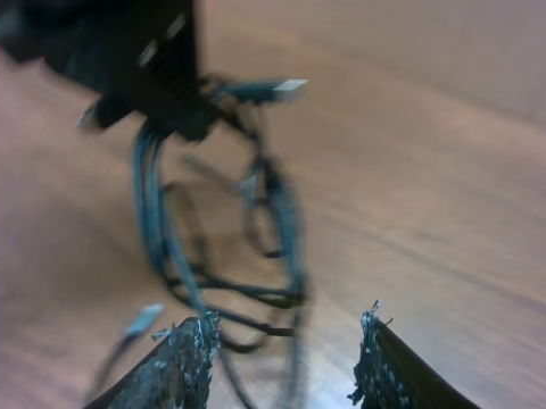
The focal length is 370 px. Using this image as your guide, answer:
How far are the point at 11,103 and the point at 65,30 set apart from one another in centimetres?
47.4

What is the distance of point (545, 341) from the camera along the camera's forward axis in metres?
0.29

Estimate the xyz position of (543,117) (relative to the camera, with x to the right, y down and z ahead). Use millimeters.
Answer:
(349, -112, 455)

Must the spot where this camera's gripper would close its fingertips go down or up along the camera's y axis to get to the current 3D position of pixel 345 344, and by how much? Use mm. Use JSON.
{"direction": "down", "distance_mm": 81}

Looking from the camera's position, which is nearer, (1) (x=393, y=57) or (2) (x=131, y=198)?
(2) (x=131, y=198)

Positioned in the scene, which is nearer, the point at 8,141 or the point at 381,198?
the point at 381,198

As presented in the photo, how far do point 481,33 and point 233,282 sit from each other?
0.42 metres

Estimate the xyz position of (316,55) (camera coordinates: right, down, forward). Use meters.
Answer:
(0.070, -0.239, 0.584)

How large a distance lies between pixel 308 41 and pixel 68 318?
1.716 feet

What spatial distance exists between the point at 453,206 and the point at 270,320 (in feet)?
0.76

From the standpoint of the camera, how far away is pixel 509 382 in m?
0.28

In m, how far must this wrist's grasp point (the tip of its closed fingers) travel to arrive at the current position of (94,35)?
0.13

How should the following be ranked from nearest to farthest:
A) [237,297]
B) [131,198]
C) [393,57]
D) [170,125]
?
[170,125], [237,297], [131,198], [393,57]

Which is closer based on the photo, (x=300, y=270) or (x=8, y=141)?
(x=300, y=270)

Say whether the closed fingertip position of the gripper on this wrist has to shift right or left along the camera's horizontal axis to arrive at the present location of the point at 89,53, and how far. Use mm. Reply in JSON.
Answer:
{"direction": "left", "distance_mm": 74}

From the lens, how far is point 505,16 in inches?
16.35

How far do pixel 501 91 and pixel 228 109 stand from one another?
1.364 feet

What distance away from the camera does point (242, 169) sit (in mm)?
428

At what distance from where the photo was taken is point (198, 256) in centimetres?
35.7

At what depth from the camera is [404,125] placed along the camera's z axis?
470 mm

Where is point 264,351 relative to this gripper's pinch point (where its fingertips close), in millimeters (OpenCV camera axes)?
(-11, 85, 205)

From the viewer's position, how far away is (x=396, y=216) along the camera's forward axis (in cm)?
38.0

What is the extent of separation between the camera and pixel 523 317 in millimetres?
308

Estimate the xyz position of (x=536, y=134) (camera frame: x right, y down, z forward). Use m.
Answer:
(0.339, -0.090, 0.454)

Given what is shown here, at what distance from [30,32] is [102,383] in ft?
0.83

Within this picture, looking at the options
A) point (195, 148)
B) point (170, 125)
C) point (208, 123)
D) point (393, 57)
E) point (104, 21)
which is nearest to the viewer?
point (104, 21)

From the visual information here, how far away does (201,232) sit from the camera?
0.37 meters
